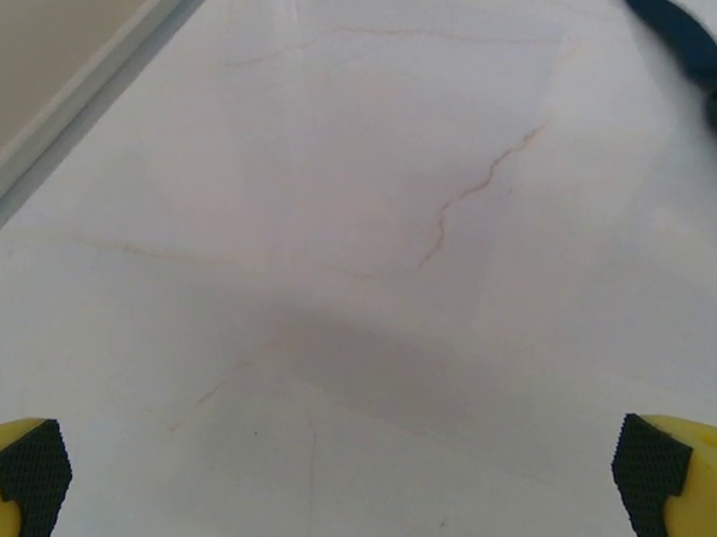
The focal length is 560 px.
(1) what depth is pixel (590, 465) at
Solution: 18.8 cm, roughly.
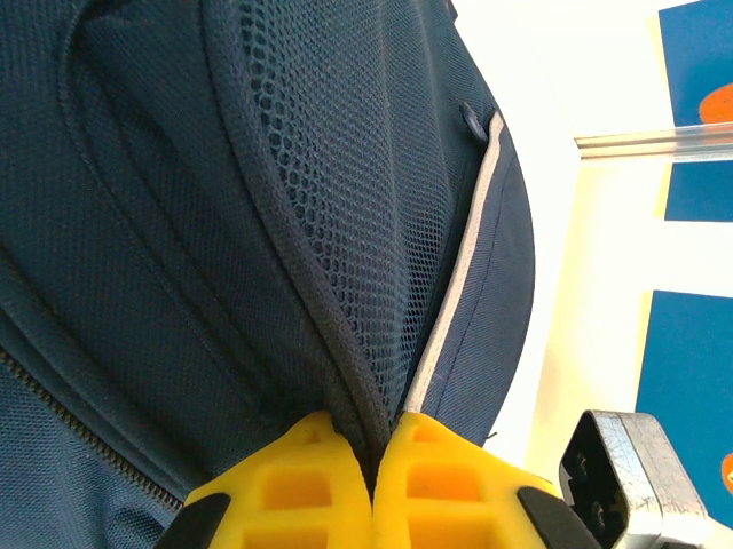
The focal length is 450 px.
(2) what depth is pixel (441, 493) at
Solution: 7.1 cm, roughly.
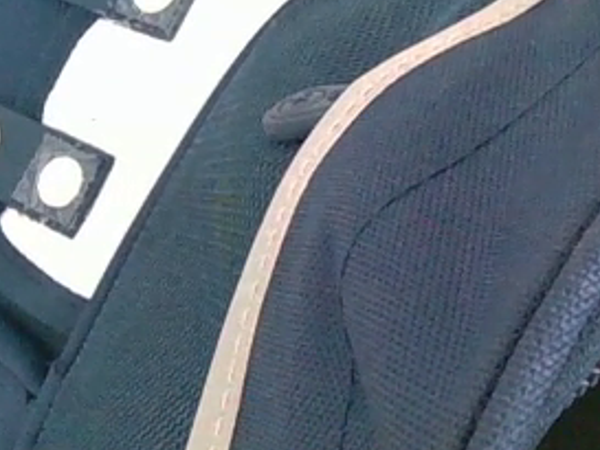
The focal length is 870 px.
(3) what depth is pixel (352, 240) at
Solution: 10.7 cm, roughly.
